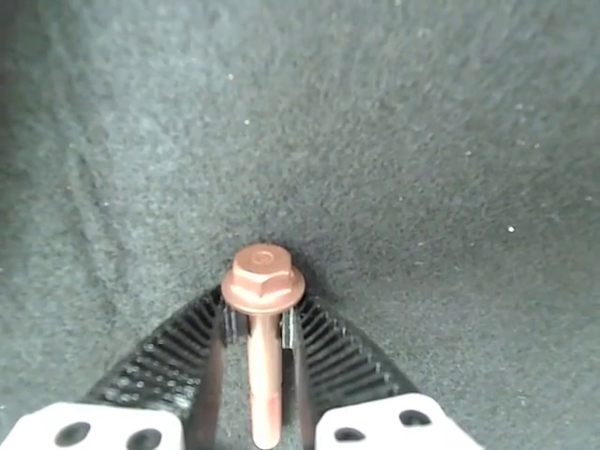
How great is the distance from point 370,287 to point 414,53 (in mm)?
72

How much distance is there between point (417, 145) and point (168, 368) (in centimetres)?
8.5

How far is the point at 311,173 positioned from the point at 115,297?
0.258ft

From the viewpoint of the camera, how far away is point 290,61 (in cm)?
10.8

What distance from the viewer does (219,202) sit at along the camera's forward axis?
12.7 cm

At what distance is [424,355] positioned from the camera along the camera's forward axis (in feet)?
0.509

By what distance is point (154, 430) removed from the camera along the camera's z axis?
0.236 ft

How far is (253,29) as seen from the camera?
0.105 metres

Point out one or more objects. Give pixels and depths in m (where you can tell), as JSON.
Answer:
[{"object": "black cloth", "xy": [394, 142], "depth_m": 0.118}, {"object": "copper bolt", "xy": [263, 360]}]

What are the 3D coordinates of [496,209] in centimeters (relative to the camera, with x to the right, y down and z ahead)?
(6.1, -0.2, 12.7)

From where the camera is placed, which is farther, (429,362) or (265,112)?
(429,362)

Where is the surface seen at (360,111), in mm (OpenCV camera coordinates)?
(19, -28, 114)

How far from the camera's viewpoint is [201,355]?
0.095m

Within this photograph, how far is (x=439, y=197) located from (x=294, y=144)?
45 millimetres

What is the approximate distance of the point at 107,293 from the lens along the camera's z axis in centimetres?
14.3

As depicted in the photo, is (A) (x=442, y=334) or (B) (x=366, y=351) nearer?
(B) (x=366, y=351)

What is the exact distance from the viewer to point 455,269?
0.451 feet
